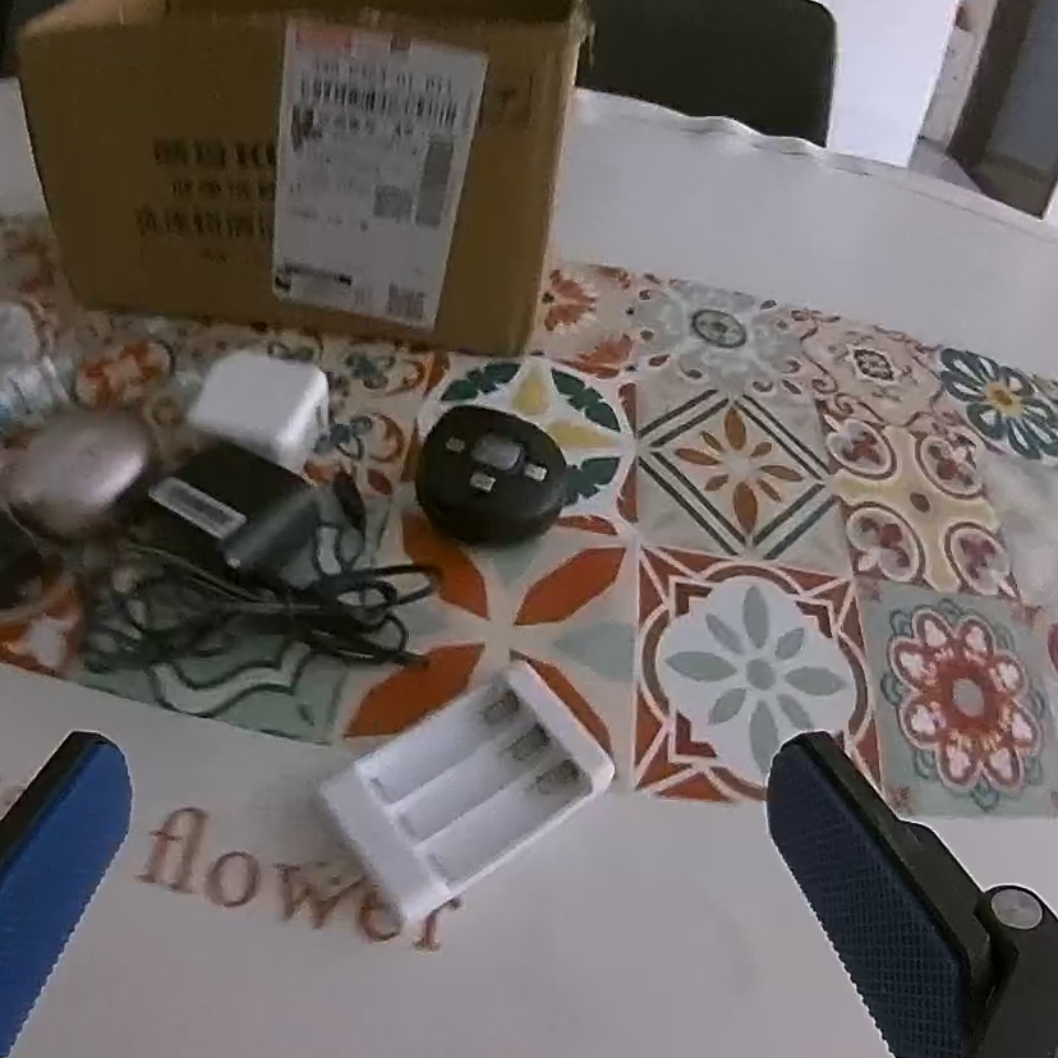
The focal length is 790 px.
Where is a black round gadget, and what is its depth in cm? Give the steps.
Pixel: (495, 474)
Edge pixels: (419, 463), (565, 495)
Span in the image = sqrt((565 - 419)^2 + (495 - 463)^2) = 149 px
True span: about 5.2 cm
Depth = focal length * true span / span in the image = 790 * 5.2 / 149 = 27.6 cm
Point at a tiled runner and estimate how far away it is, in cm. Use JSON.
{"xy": [1026, 590], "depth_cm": 28.1}
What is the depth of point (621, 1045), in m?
0.175
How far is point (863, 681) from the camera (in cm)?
25.1
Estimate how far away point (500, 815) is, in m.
0.212
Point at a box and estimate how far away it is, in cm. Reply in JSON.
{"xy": [260, 134], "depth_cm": 27.7}
